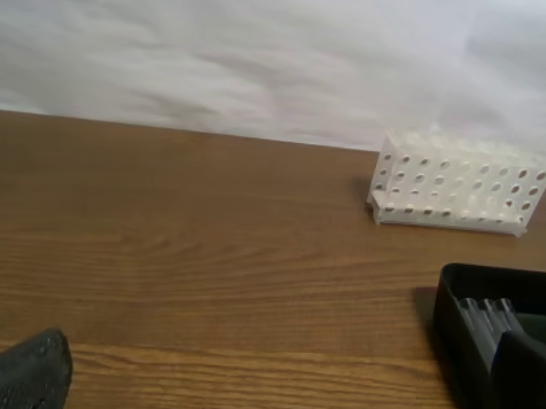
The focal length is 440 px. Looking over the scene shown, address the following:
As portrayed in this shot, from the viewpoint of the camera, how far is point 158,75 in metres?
0.580

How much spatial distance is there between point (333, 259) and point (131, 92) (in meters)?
0.370

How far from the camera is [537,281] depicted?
0.361 meters

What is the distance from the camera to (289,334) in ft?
1.078

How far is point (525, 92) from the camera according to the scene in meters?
0.611

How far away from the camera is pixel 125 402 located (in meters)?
0.265

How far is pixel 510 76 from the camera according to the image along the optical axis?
0.598 meters

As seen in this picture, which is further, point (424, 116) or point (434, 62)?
point (424, 116)

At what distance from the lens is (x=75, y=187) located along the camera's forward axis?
46.0 cm

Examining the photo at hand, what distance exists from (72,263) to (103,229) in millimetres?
52

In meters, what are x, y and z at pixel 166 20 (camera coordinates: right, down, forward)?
(-0.134, -0.232, 0.542)

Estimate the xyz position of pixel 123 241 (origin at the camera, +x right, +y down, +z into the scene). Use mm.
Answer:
(-136, 33, 397)

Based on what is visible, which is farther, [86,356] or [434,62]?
[434,62]

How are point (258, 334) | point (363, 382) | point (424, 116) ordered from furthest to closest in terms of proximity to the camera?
1. point (424, 116)
2. point (258, 334)
3. point (363, 382)

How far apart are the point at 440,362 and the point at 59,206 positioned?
1.216 ft

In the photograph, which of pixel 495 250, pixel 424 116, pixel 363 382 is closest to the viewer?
pixel 363 382

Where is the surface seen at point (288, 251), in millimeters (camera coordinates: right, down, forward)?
(15, 45, 416)

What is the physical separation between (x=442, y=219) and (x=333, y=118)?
22.1 cm

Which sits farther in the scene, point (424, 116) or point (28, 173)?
point (424, 116)

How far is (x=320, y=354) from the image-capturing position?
316 millimetres

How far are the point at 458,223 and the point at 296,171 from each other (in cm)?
20.4

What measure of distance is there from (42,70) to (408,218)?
19.88 inches

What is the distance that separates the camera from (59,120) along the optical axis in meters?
0.596
